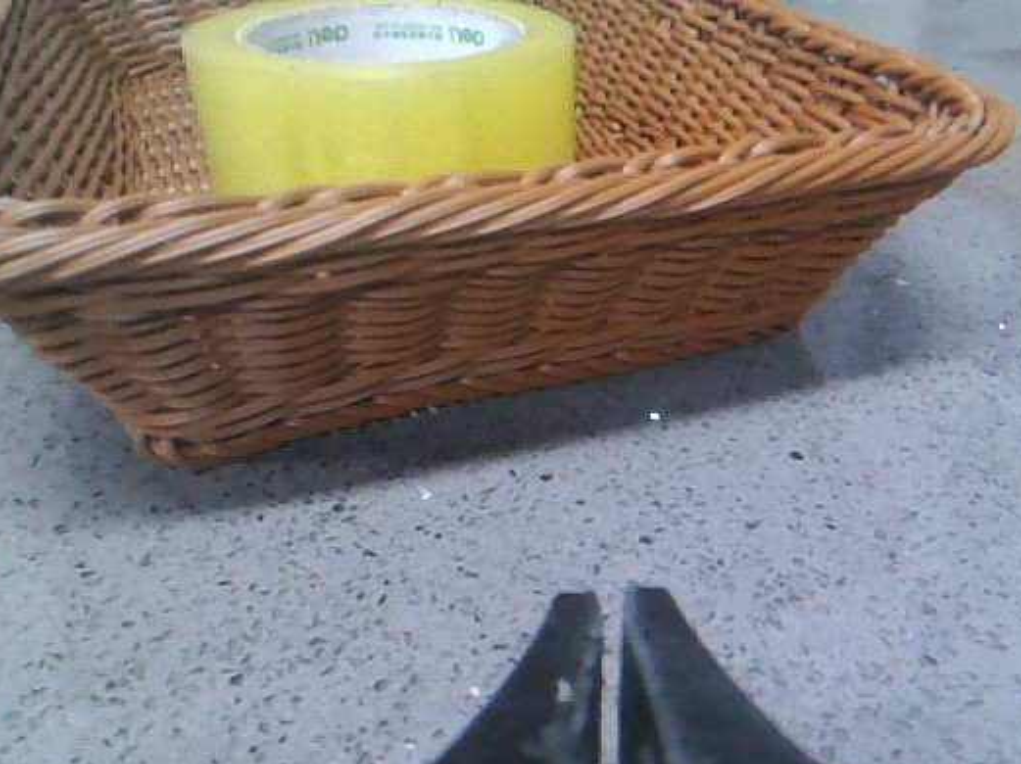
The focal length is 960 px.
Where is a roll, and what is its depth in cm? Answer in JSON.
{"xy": [347, 89], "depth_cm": 23.4}
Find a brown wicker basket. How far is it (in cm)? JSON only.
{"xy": [269, 337], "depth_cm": 18.6}
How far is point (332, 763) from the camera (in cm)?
15.4
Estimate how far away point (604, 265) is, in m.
0.206
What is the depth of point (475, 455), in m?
0.221
